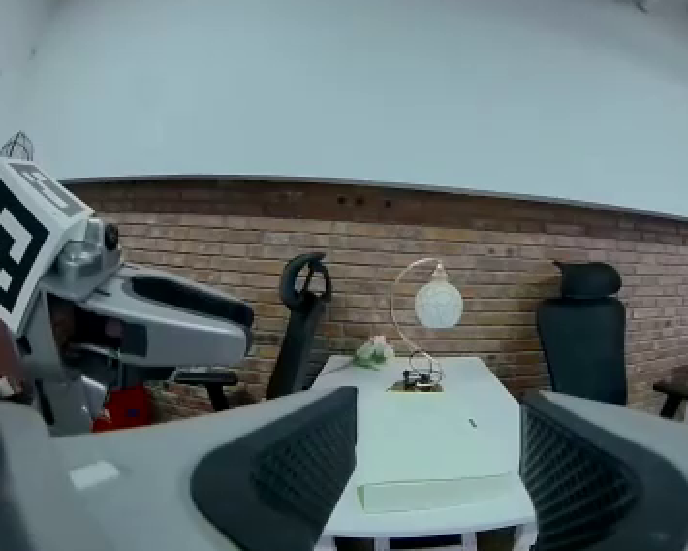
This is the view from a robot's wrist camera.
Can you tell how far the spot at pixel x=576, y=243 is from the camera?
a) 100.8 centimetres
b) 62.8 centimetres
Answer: a
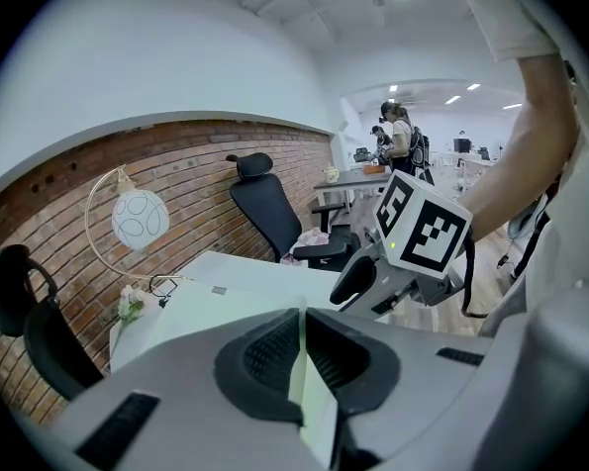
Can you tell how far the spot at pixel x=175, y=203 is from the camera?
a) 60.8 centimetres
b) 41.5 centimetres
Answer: a
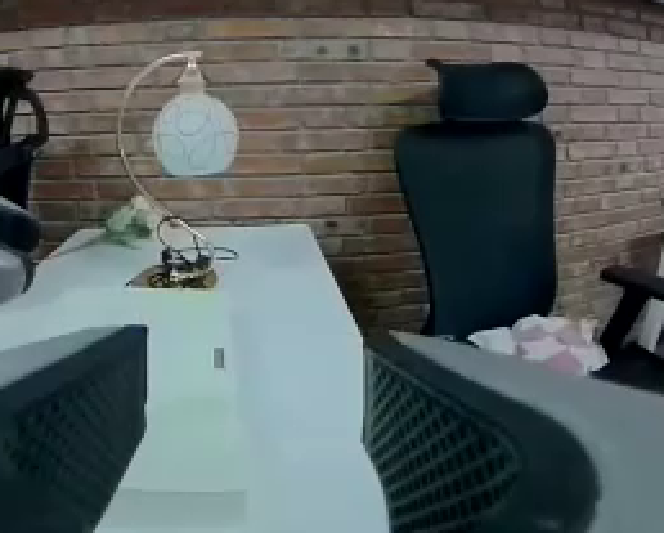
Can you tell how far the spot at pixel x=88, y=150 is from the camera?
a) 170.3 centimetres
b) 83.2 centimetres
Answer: b
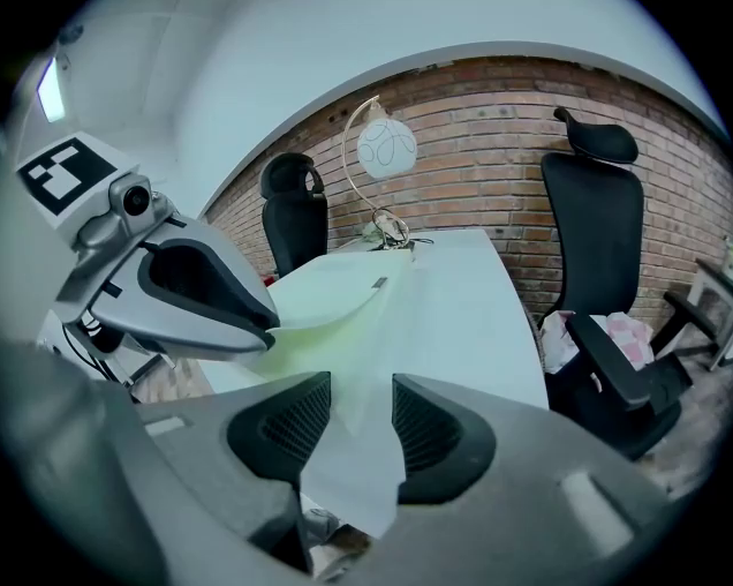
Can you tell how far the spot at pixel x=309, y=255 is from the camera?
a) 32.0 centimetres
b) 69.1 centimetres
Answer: b
